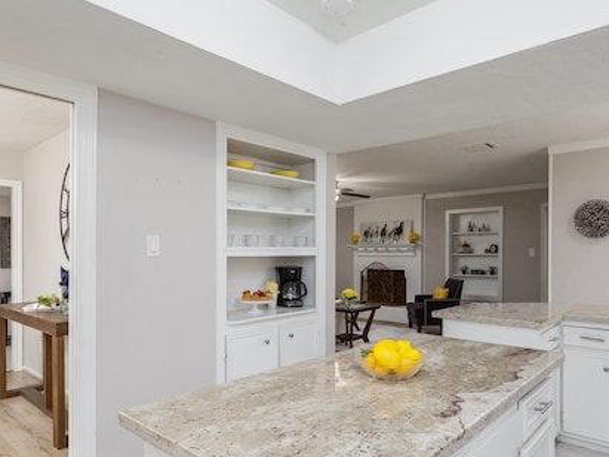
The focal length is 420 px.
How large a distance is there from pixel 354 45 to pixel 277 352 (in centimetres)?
211

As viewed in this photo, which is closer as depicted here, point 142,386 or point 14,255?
point 142,386

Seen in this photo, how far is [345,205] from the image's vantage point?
9.48m

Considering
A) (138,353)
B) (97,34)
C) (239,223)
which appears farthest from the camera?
(239,223)

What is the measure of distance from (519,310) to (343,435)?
7.75ft

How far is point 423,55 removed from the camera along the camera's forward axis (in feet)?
6.67

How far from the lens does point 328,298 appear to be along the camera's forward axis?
357 centimetres

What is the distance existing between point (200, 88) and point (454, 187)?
586cm

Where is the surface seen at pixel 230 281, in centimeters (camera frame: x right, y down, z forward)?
(-58, 43, 344)

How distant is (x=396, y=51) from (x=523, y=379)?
1.64m

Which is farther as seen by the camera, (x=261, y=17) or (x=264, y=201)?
(x=264, y=201)

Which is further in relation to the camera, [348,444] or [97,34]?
[97,34]

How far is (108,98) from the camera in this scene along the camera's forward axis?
2.37 meters

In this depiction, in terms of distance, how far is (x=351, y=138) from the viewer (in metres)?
3.22

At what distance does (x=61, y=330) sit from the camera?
112 inches

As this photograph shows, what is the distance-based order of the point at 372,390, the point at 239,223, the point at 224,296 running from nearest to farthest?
1. the point at 372,390
2. the point at 224,296
3. the point at 239,223

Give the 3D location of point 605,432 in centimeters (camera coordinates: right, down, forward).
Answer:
(200, 136, 253)

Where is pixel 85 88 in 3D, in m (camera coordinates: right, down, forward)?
(-1.08, -0.69, 2.27)

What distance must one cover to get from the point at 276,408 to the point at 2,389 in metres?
3.98

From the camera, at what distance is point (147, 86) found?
2276 mm

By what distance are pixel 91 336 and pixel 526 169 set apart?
5503 mm

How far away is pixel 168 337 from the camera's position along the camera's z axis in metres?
2.51

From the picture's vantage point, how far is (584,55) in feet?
5.70
